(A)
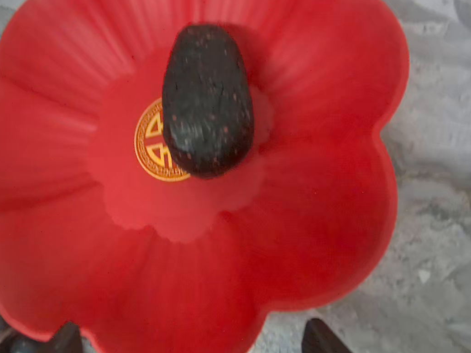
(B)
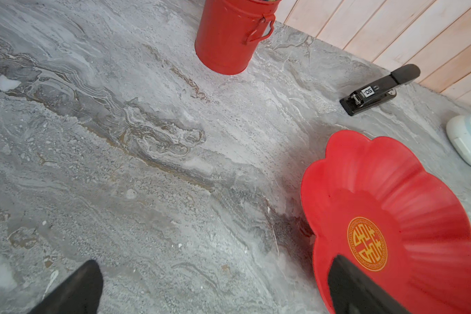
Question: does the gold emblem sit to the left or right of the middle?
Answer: Right.

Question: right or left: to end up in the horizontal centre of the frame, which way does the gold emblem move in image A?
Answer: Right.

